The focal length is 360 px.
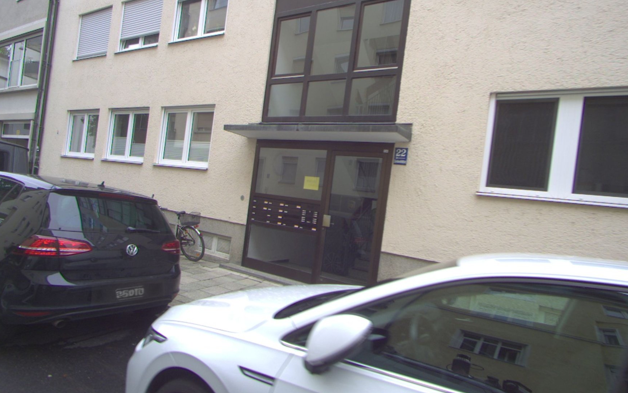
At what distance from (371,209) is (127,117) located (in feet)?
24.3

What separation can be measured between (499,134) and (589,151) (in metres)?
1.01

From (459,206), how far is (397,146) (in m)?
1.25

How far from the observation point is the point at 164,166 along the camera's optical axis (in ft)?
27.0

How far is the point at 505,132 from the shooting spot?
187 inches

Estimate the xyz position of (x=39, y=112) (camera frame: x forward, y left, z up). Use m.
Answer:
(11.76, 8.82, 2.58)

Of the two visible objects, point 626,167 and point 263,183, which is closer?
point 626,167

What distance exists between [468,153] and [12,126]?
50.6 ft

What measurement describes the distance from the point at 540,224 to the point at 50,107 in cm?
1355

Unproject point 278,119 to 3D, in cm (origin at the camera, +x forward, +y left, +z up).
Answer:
(667, 66, 137)

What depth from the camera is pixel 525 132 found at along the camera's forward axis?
4.58m

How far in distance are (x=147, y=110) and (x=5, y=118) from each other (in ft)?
26.2

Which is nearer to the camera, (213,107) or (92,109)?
(213,107)

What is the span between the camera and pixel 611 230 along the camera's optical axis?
13.1 feet

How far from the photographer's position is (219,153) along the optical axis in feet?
24.3

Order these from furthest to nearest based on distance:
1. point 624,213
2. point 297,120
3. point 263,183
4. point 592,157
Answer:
point 263,183 > point 297,120 > point 592,157 > point 624,213

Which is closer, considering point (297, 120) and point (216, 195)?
point (297, 120)

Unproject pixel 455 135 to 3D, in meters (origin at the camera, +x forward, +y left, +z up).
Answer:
(4.98, -1.98, 0.82)

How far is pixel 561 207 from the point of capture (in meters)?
4.26

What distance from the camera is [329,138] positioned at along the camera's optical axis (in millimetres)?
5862

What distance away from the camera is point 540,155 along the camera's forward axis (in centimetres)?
450

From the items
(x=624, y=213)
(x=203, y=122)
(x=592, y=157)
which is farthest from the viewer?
(x=203, y=122)

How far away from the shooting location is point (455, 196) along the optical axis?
4.91 meters
